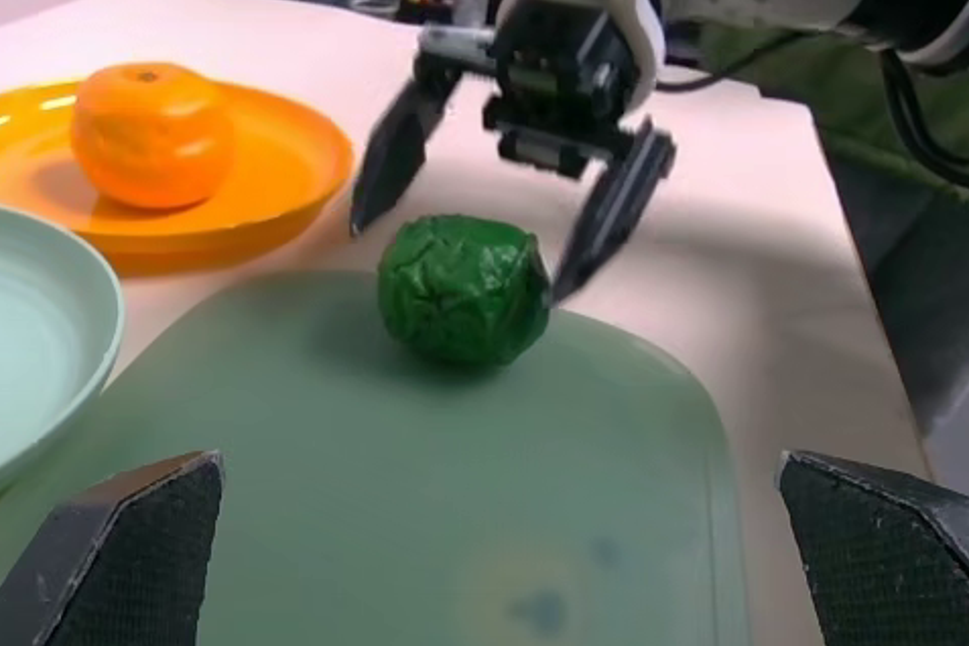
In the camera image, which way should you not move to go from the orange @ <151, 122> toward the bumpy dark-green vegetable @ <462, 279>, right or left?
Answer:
Left.
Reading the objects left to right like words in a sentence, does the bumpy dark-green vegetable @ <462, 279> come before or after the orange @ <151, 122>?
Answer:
After.
